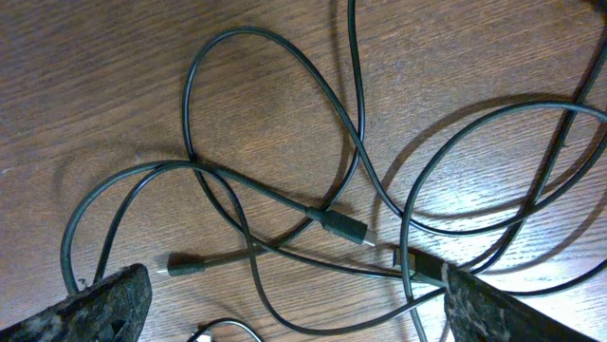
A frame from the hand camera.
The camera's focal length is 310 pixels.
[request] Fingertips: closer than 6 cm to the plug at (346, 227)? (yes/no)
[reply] No
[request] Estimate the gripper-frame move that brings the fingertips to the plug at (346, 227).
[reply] 2.6 cm right, 3.1 cm down, 7.3 cm forward
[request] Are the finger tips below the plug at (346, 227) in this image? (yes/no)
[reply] Yes
